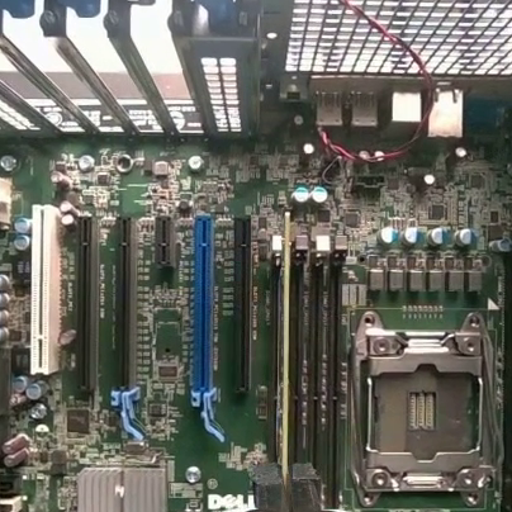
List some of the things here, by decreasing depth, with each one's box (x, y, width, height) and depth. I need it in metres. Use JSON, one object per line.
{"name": "black memory slot", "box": [288, 253, 20, 210], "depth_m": 0.265}
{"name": "black memory slot", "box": [323, 256, 20, 251], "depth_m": 0.264}
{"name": "black memory slot", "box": [267, 260, 16, 203], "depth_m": 0.264}
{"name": "black memory slot", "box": [305, 260, 21, 215], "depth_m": 0.264}
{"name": "black memory slot", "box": [233, 217, 19, 177], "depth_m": 0.262}
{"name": "black memory slot", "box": [115, 218, 23, 171], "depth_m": 0.259}
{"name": "black memory slot", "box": [75, 217, 25, 176], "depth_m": 0.257}
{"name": "blue expansion slot", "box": [191, 214, 35, 228], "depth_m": 0.256}
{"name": "white expansion slot", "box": [30, 205, 32, 170], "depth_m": 0.253}

